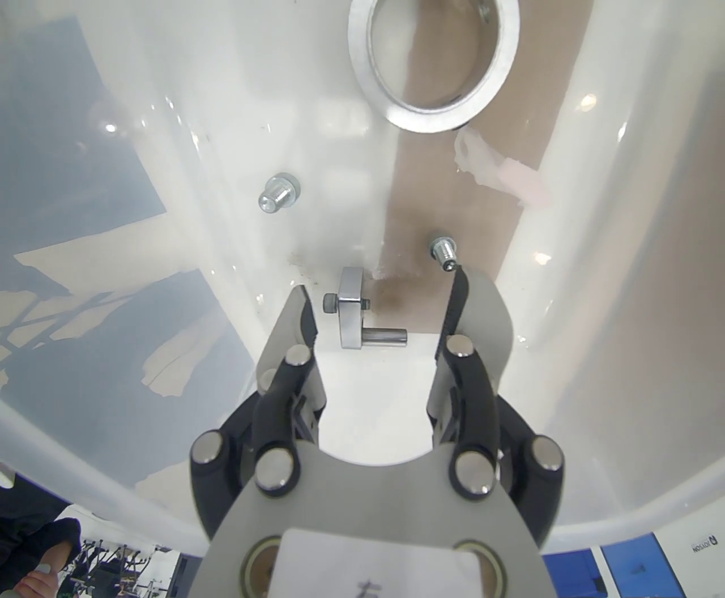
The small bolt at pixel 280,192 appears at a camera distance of 11 cm.
